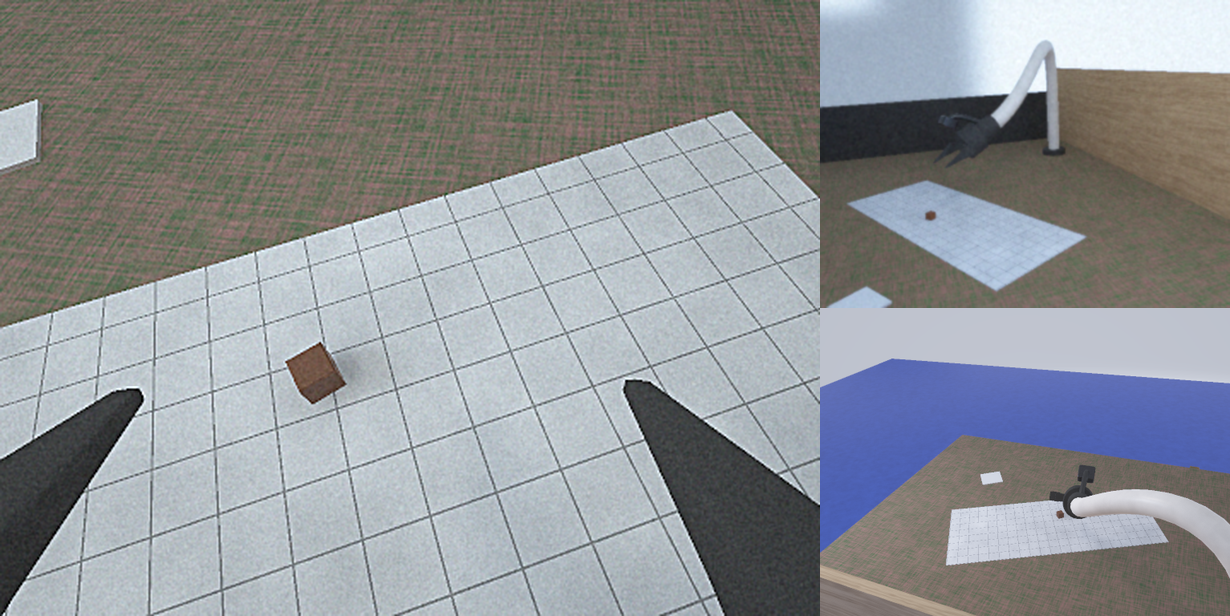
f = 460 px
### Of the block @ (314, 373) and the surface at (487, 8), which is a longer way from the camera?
The surface at (487, 8)

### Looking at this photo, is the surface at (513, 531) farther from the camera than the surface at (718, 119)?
No

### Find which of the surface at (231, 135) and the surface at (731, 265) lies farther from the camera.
The surface at (231, 135)

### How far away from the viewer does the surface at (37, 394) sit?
0.247 metres

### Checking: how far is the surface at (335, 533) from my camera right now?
0.189 metres

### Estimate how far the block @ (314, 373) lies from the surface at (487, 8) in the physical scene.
0.331 metres

